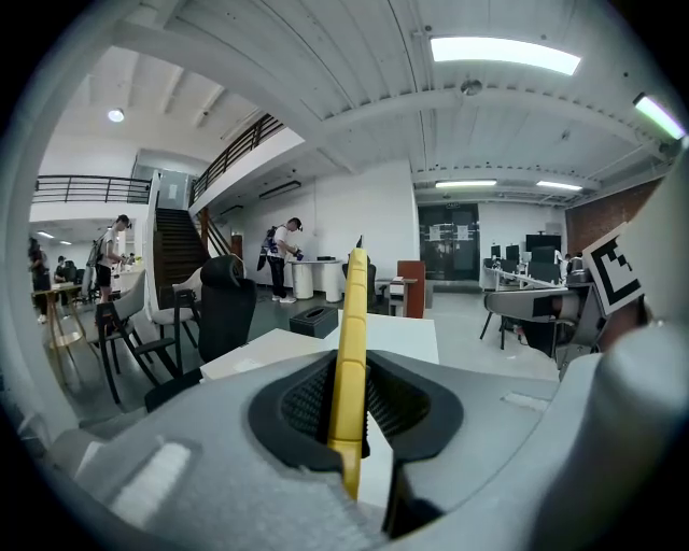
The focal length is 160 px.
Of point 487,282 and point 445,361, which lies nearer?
point 445,361

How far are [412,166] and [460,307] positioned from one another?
308.4 cm

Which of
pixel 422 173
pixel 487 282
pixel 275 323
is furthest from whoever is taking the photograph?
pixel 487 282

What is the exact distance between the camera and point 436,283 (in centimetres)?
457.7

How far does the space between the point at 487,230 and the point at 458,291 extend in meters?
1.948

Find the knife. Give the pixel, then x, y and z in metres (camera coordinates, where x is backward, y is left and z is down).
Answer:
(352, 313), at (-0.098, -0.003, 0.027)

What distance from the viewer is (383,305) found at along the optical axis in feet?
8.222

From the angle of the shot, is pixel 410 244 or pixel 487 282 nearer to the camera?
pixel 410 244

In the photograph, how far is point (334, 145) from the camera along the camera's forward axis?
203.9 cm

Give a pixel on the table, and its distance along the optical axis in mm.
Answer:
[404,337], 627 mm

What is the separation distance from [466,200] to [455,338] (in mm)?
3762

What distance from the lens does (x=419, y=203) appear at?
4.361 m

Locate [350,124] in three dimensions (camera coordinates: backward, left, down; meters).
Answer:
(-1.585, -0.042, -1.792)

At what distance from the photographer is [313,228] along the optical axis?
332.2 centimetres

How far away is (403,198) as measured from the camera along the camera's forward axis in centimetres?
260.4

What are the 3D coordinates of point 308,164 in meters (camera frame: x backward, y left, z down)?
(-2.663, 0.718, -1.984)

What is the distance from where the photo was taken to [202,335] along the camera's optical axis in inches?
28.89

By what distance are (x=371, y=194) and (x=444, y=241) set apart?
9.717ft

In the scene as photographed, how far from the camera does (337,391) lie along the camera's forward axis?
69mm
